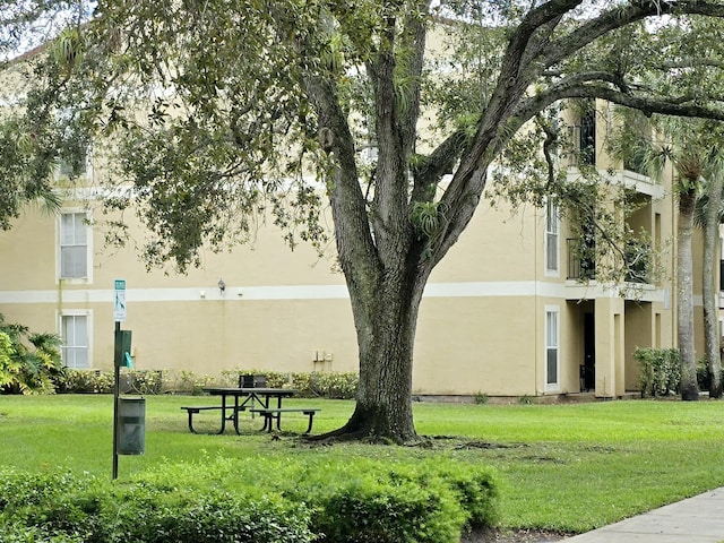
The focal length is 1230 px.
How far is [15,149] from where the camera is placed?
1547cm

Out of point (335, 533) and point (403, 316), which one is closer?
point (335, 533)

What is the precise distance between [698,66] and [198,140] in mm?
7840

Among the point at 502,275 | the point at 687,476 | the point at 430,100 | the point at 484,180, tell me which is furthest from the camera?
the point at 502,275

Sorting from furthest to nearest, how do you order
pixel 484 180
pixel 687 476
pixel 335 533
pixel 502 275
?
pixel 502 275
pixel 484 180
pixel 687 476
pixel 335 533

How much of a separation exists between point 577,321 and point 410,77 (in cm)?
1720

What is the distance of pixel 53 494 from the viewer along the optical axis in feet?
26.7

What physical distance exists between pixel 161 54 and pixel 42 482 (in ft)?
12.0

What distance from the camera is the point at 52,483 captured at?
8.49 m

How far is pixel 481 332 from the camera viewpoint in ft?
101

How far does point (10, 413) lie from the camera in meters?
24.4

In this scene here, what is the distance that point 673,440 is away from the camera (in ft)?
65.4

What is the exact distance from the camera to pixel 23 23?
46.0 ft

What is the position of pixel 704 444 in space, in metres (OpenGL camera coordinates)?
(5.35, -2.70, -19.30)

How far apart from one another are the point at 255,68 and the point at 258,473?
10.3ft

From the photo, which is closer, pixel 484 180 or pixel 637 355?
pixel 484 180

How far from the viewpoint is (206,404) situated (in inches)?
1125

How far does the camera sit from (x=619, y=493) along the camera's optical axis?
41.5 ft

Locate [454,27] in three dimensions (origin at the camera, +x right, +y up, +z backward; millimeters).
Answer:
(1565, 4137, -20938)

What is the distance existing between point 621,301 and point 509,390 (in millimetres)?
5012

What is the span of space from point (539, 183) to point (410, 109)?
5069 mm

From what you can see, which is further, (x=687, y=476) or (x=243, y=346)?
(x=243, y=346)

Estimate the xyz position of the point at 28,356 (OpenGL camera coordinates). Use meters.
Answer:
(-8.51, -2.18, -31.53)
